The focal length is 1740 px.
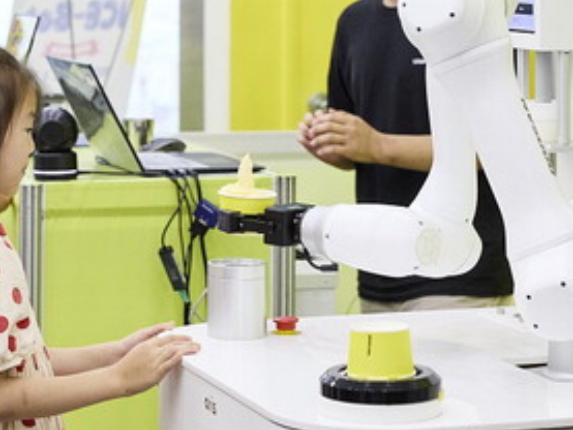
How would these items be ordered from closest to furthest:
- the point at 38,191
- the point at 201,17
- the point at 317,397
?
the point at 317,397 < the point at 38,191 < the point at 201,17

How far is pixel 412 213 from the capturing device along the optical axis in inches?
86.0

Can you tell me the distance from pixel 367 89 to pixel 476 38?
1.24m

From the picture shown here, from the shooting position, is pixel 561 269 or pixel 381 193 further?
pixel 381 193

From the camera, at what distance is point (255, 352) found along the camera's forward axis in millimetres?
2265

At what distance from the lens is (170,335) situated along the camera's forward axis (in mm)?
2295

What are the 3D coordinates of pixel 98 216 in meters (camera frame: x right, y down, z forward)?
(-0.35, 0.00, 3.19)

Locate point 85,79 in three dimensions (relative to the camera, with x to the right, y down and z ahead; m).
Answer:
(-0.38, -0.26, 3.30)

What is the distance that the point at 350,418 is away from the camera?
6.25 feet

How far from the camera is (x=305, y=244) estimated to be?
2352mm

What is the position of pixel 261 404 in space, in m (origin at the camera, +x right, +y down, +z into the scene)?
(-0.03, 0.21, 1.98)

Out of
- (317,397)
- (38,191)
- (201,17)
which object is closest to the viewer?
(317,397)

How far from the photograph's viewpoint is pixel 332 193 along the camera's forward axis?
4.79 metres

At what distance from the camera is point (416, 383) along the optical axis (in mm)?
1923

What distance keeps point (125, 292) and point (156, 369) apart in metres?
1.00

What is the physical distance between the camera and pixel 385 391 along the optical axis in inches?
75.3

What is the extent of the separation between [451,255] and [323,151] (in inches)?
33.2

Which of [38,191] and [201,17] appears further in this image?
[201,17]

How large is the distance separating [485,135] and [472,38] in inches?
4.8

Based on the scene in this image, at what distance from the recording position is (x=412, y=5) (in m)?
2.03

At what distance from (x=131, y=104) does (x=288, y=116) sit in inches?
41.7

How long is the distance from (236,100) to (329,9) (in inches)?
14.6
